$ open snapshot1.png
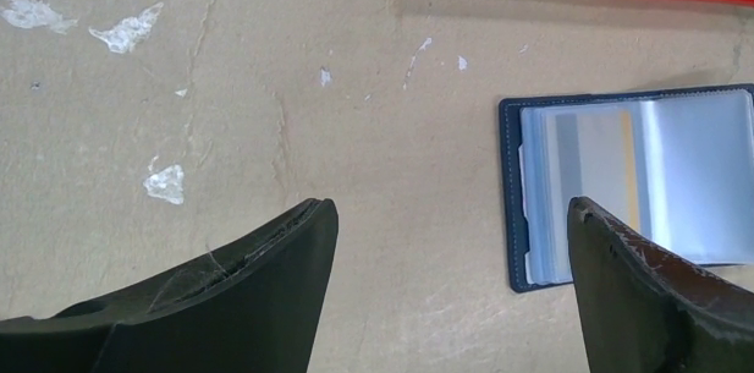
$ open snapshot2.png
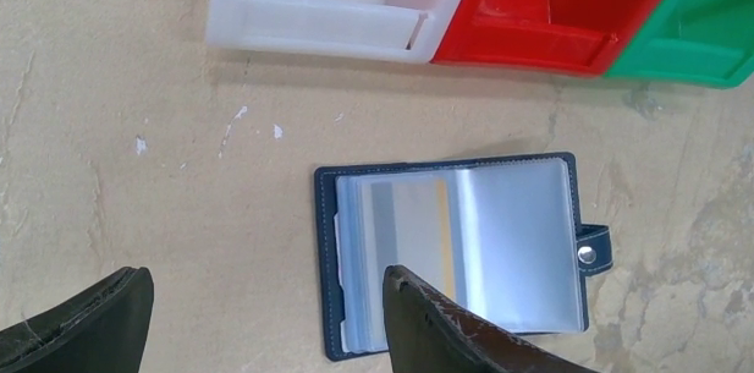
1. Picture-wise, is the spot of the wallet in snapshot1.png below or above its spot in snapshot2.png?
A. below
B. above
B
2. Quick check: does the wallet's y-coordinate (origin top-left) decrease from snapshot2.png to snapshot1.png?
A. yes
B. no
A
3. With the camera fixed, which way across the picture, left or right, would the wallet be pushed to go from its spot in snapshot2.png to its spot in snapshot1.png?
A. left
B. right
B
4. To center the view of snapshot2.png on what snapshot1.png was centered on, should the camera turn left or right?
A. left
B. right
A
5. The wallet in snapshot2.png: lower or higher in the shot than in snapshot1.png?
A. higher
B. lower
B
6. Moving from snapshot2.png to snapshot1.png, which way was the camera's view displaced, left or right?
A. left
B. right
A
